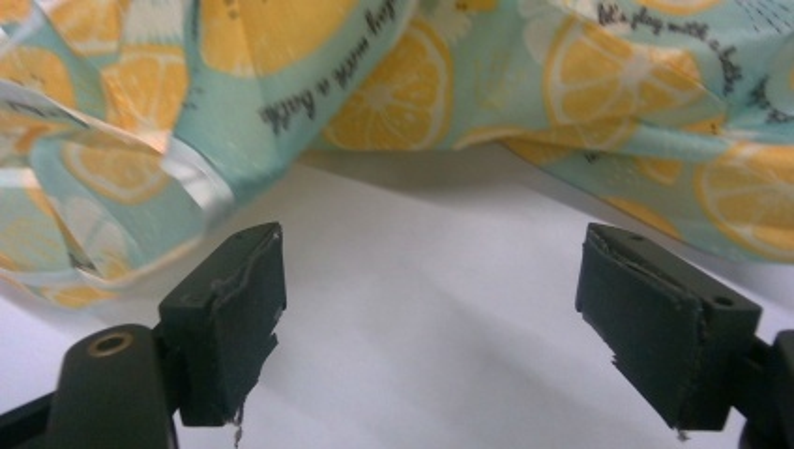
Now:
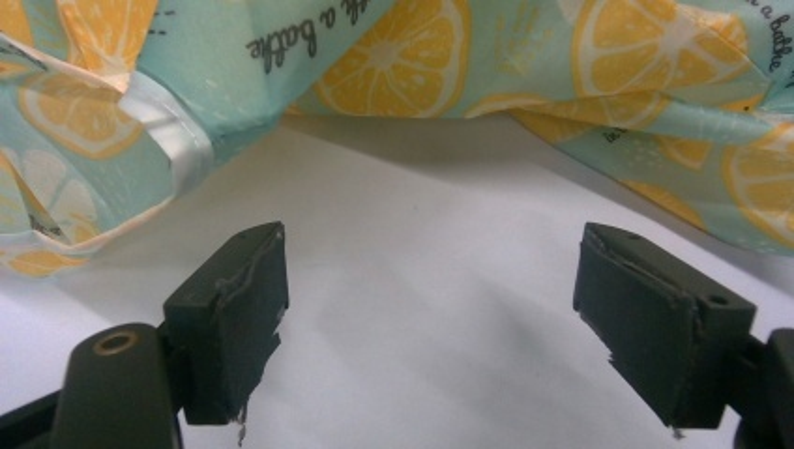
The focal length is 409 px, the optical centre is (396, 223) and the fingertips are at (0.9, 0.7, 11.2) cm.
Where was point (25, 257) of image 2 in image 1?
[67, 291]
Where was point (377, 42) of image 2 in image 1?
[372, 85]
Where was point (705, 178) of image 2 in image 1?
[678, 193]
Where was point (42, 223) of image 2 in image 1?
[80, 260]
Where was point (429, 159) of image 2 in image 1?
[425, 186]
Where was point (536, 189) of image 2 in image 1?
[525, 209]
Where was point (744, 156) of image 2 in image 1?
[712, 171]
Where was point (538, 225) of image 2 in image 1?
[528, 242]
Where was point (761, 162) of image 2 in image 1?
[727, 176]
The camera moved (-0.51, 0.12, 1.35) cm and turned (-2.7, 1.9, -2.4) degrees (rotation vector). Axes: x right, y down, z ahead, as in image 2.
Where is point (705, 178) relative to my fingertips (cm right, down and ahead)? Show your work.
Same point in image 1: (678, 193)
Lens distortion: small
With the camera's turn undone = (678, 193) rotated by (2.7, -1.9, 2.4) degrees = (661, 186)
Shift in x = 661 - 705 = -44 px
Pixels from centre = 661 - 396 = 265 px
Depth = (focal length · move right - pixels from centre · move ahead) / shift = (409 · (-0.51) - 265 · 1.35) / (-44) = (-208.59 - 357.75) / (-44) = -566.34 / (-44) = 12.9 cm
Right of the camera ≈ 9.9 cm
Down from the camera ≈ -1.4 cm
From the fingertips = (right, down, depth) - fingertips = (9.9, -1.4, 12.9) - (0.9, 0.7, 11.2) = (9.0, -2.1, 1.7) cm
Would the fingertips close on that exact spot? no
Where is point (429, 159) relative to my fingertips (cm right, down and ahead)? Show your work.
Same point in image 1: (425, 186)
Lens distortion: small
With the camera's turn undone = (425, 186) rotated by (2.7, -1.9, 2.4) degrees = (413, 168)
Shift in x = 413 - 429 = -16 px
Pixels from centre = 413 - 396 = 17 px
Depth = (focal length · move right - pixels from centre · move ahead) / shift = (409 · (-0.51) - 17 · 1.35) / (-16) = (-208.59 - 22.95) / (-16) = -231.54 / (-16) = 14.5 cm
Right of the camera = (x - centre x) · depth / focal length = (429 - 396) · 14.5 / 409 = 1.2 cm
Down from the camera = (y - centre y) · depth / focal length = (159 - 223) · 14.5 / 409 = -2.3 cm
From the fingertips = (right, down, depth) - fingertips = (1.2, -2.3, 14.5) - (0.9, 0.7, 11.2) = (0.3, -3.0, 3.3) cm
Would the fingertips close on that exact spot? no
